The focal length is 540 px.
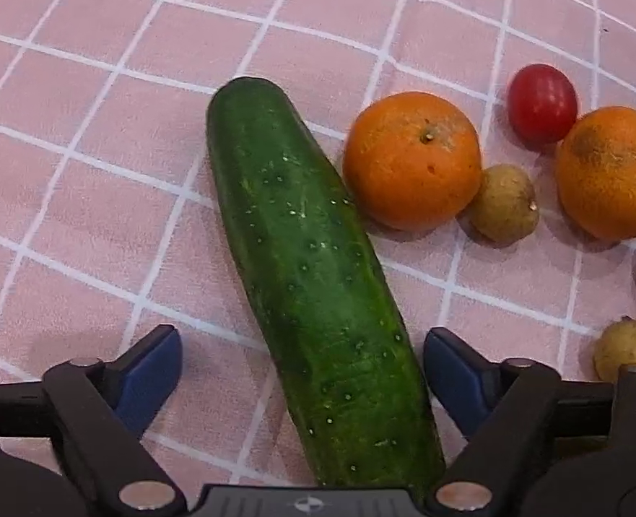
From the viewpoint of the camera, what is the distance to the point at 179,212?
174 millimetres

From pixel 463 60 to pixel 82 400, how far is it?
0.184m

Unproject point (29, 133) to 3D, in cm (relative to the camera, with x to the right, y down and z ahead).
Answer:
(-10.7, -4.5, 17.7)

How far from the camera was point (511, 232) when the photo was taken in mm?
169

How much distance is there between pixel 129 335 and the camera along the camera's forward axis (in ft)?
0.535

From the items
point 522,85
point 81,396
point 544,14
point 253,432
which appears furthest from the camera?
point 544,14

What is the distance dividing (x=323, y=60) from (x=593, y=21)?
138mm

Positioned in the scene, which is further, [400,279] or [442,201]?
[400,279]

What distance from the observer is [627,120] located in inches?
6.19

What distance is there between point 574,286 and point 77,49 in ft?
0.690

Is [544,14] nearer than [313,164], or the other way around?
[313,164]

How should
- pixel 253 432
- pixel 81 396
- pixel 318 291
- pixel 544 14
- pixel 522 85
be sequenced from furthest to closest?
pixel 544 14
pixel 522 85
pixel 253 432
pixel 318 291
pixel 81 396

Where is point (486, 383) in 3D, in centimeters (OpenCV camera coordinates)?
(3.7, 2.8, 11.3)

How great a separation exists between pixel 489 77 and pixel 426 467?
14.9cm

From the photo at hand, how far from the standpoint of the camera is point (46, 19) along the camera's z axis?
7.48 inches

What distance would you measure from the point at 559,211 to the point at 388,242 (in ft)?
0.226

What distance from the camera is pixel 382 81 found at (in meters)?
0.194

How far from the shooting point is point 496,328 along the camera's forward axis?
0.573 feet

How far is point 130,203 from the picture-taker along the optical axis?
173 millimetres

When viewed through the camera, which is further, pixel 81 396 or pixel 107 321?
pixel 107 321

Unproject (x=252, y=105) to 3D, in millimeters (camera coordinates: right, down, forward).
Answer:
(-19, -45, 154)

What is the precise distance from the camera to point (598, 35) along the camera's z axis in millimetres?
213

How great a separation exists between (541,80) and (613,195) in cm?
5.1
